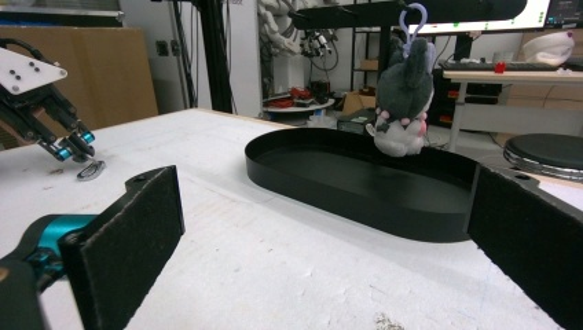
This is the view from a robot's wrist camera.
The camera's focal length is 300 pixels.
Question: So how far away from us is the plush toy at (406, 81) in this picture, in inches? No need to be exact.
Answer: The camera is 12 inches from the plush toy at (406, 81).

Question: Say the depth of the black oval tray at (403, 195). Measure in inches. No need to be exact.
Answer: 13 inches or so.

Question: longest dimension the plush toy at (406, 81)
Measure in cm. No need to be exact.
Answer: close to 13 centimeters

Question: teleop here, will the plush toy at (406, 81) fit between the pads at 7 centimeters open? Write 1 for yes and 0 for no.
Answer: 1

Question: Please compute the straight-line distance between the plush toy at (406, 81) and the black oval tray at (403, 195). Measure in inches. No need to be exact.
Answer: Just about 5 inches.

